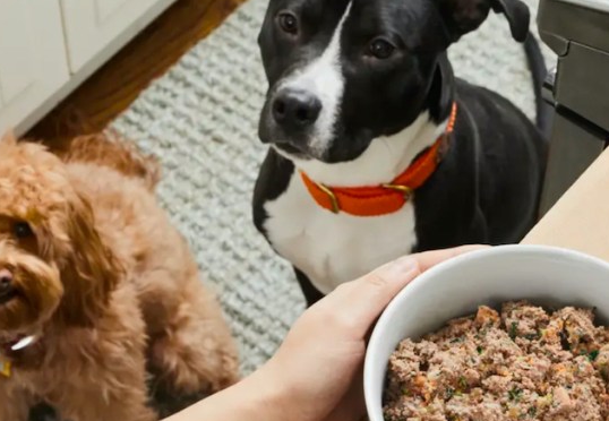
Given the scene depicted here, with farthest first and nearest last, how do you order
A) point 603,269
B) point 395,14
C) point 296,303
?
point 296,303
point 395,14
point 603,269

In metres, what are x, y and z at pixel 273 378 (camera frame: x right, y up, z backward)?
(-0.02, -0.11, -0.82)

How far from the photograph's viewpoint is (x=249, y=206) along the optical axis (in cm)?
192

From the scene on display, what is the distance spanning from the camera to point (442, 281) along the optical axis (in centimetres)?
73

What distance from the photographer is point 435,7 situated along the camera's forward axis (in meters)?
1.26

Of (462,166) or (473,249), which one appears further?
(462,166)

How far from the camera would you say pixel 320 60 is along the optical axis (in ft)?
4.13

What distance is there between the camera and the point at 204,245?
1886 mm

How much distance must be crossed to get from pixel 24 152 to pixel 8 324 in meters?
0.20

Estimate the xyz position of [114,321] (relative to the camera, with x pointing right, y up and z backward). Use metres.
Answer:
(-0.24, -0.14, -1.55)

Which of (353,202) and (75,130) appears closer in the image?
(353,202)

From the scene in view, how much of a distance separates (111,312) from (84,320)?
0.24 feet

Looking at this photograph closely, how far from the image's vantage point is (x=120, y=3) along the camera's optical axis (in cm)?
193

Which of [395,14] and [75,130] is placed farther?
[75,130]

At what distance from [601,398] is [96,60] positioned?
4.79 ft

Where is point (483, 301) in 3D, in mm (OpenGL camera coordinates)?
(113, -57, -767)

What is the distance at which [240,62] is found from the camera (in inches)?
81.8

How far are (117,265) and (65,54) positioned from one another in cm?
53

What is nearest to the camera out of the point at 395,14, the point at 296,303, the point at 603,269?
the point at 603,269

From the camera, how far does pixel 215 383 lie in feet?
5.59

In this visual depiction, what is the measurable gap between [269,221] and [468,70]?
727 millimetres

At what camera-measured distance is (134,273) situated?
1.62 m

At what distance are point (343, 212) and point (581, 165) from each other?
313mm
